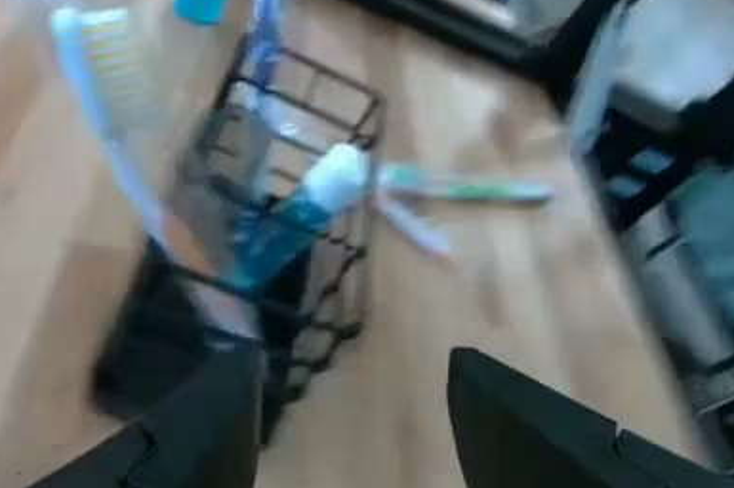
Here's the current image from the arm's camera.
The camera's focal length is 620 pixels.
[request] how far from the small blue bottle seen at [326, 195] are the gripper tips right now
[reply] About 15.3 cm.
